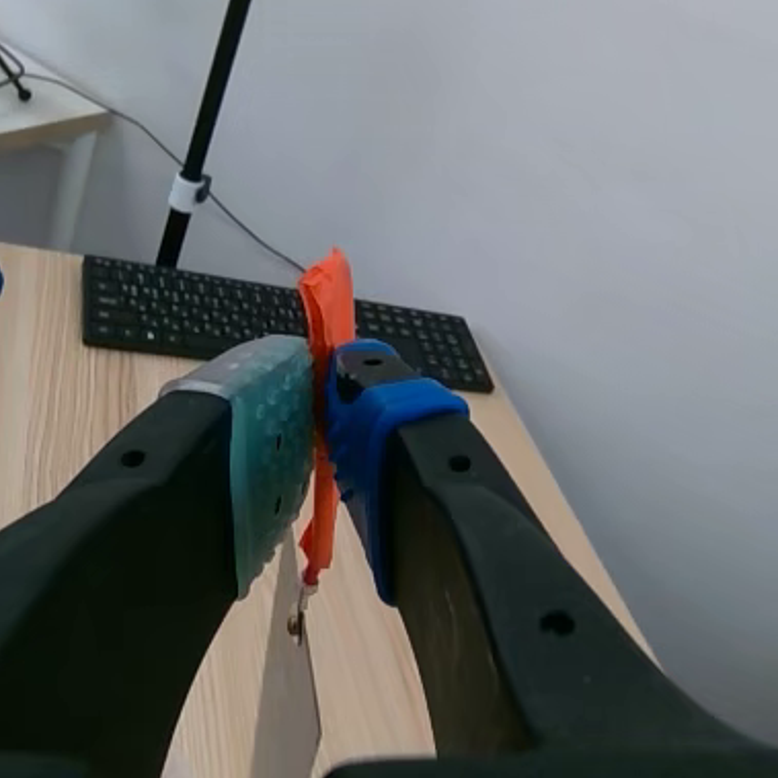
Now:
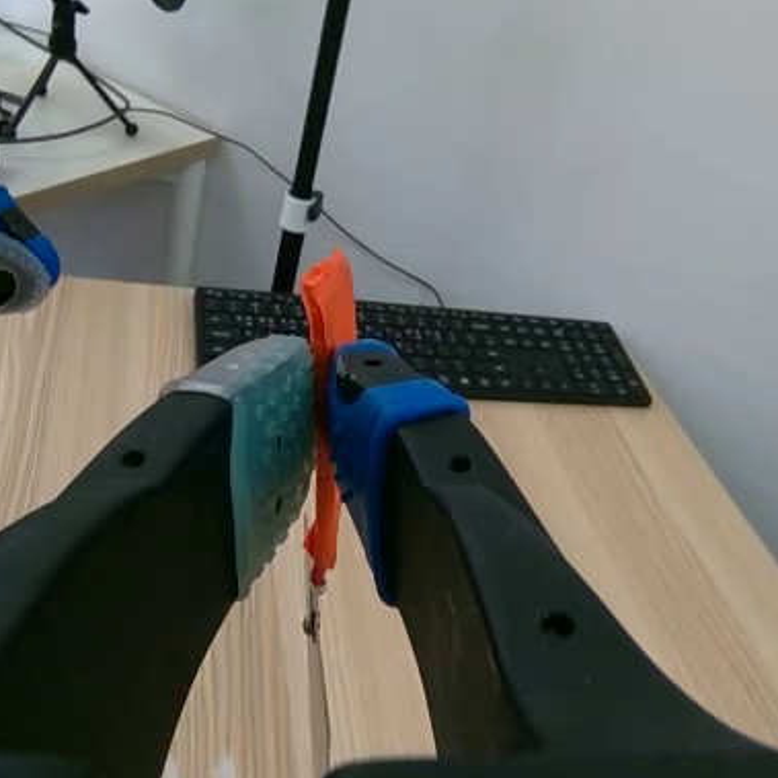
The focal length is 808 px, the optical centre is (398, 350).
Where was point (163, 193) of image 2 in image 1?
[52, 161]
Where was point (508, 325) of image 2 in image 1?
[372, 312]
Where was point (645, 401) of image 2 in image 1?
[488, 388]
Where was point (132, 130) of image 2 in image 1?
[25, 96]
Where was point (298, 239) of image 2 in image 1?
[185, 218]
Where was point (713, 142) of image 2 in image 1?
[561, 166]
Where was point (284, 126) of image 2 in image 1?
[177, 108]
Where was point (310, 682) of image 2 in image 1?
hidden
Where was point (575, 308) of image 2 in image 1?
[432, 300]
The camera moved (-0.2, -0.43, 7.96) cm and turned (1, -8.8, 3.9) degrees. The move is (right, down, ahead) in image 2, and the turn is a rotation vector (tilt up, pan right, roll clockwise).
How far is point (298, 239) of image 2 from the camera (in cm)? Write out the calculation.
In image 1: (185, 218)
Lens distortion: small
Without the rotation = (185, 218) rotated by (-1, 8.8, -3.9) degrees = (306, 246)
Parallax in x = 306 - 298 = 8 px, too small to triangulate
Depth by eye ≈ 75.5 cm
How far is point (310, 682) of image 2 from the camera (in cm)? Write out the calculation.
In image 1: hidden, so can't triangulate
Depth by eye ≈ 43.4 cm
